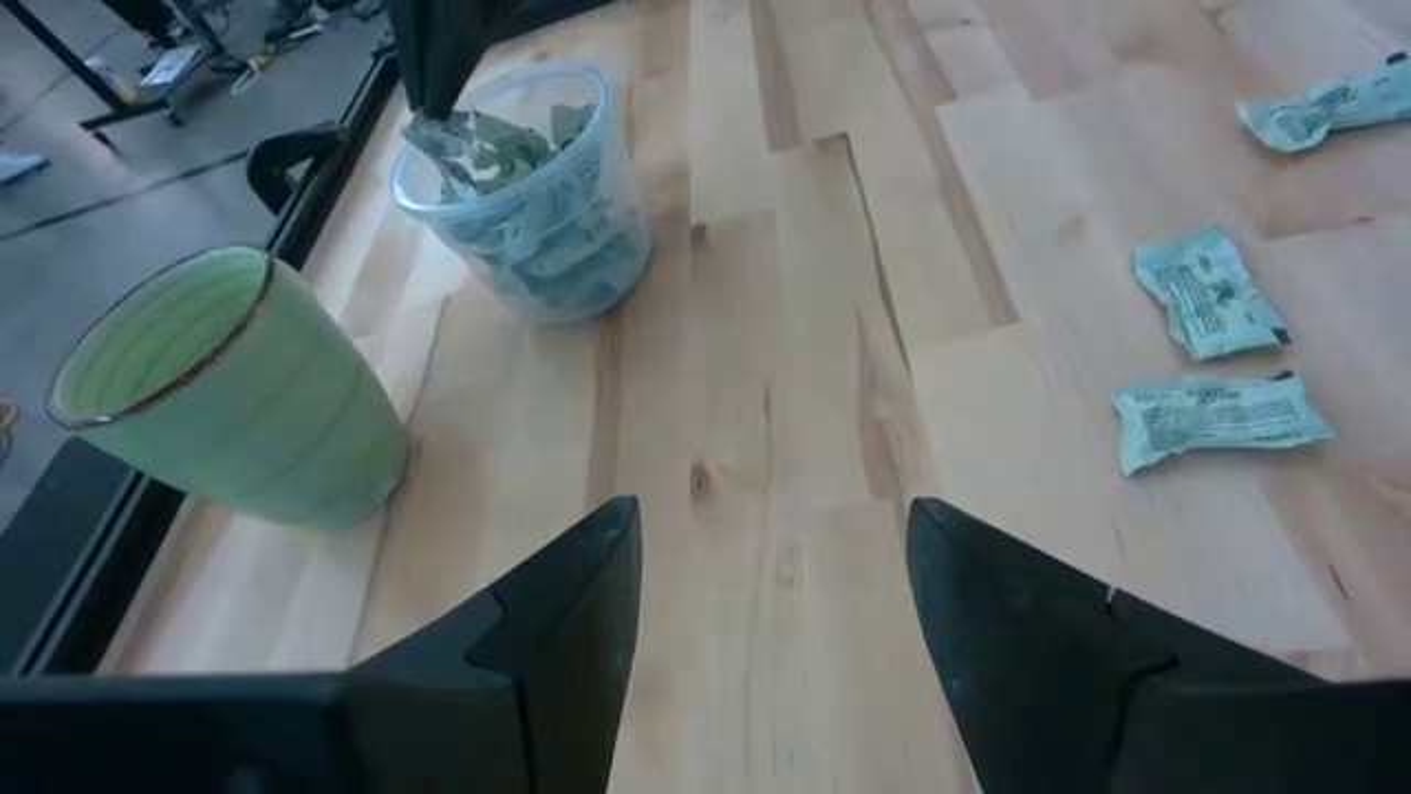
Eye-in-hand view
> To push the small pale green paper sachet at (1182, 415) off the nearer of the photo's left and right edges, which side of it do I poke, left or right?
left
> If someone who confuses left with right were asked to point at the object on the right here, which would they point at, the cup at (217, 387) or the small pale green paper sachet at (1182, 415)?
the cup
